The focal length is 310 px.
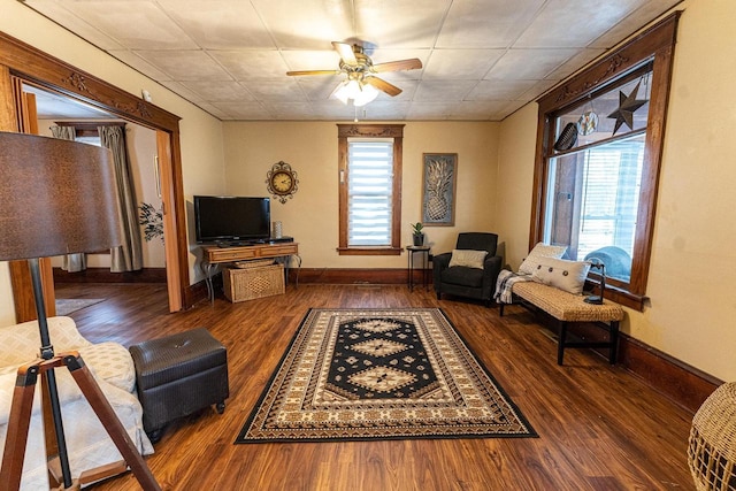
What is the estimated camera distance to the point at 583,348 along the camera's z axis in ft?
9.29

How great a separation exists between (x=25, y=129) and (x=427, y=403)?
10.4ft

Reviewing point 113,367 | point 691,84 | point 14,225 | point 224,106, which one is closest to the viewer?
point 14,225

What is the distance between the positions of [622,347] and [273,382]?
277 cm

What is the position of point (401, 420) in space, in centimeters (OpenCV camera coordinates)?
(21, 107, 190)

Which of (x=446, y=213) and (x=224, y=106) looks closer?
(x=224, y=106)

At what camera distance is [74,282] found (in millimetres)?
5211

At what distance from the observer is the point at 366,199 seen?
5094 mm

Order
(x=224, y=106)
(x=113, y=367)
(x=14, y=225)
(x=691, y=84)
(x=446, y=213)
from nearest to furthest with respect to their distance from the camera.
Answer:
1. (x=14, y=225)
2. (x=113, y=367)
3. (x=691, y=84)
4. (x=224, y=106)
5. (x=446, y=213)

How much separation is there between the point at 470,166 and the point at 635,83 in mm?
2504

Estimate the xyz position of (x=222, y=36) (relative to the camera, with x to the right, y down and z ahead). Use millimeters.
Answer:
(-1138, -1637, 2436)

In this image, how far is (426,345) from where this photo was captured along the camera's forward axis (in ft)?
9.52

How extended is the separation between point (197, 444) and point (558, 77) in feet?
14.2

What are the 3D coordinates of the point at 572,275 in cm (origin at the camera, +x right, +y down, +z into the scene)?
(191, 28, 291)

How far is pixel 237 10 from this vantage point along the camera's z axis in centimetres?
212

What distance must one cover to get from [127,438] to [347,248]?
13.6 feet

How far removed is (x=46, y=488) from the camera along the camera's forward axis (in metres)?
1.26

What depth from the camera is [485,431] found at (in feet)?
5.91

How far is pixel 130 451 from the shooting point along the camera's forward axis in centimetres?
107

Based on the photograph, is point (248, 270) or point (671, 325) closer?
point (671, 325)

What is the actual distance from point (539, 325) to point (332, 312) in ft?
7.72

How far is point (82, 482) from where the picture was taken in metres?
1.34

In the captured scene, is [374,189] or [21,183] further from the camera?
[374,189]
